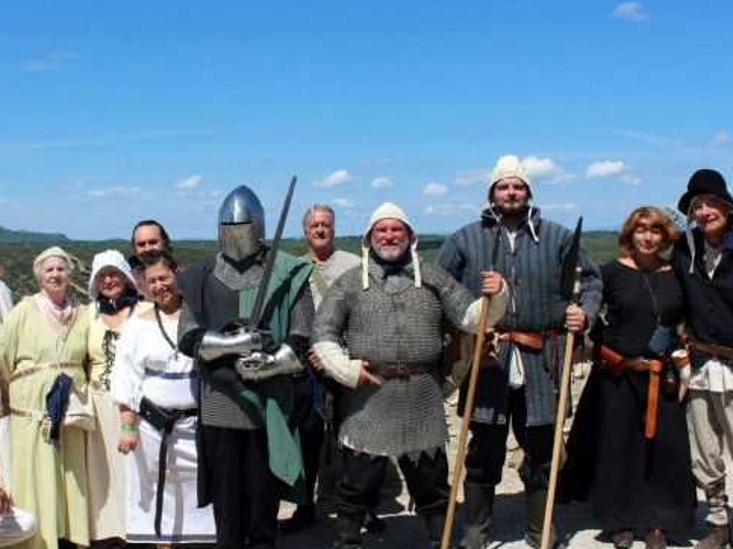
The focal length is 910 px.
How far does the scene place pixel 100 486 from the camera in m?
4.35

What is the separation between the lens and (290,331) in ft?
13.1

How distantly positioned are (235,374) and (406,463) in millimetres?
874

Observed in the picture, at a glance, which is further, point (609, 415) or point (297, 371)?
point (609, 415)

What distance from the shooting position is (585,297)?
4355 millimetres

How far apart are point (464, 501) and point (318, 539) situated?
0.79 m

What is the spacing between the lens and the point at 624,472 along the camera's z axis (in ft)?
15.2

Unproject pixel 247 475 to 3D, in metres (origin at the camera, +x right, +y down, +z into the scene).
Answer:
(-0.53, 0.90, 4.02)

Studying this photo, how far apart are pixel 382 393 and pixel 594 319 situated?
1173mm

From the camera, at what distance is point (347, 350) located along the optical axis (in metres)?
3.99

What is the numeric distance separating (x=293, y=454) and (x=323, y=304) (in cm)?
67

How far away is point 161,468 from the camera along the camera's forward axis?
420 centimetres

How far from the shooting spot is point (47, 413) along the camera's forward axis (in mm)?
4119

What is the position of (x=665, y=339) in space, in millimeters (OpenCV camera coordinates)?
(1400, 306, 4453)

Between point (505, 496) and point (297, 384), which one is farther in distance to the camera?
point (505, 496)

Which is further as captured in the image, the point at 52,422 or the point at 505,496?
the point at 505,496

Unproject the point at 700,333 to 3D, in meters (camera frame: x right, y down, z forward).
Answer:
(1.54, 0.27, 4.40)

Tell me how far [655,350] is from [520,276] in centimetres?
78

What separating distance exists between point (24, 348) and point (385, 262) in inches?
67.9

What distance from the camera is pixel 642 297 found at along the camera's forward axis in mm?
4471

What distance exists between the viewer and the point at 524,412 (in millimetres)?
4294
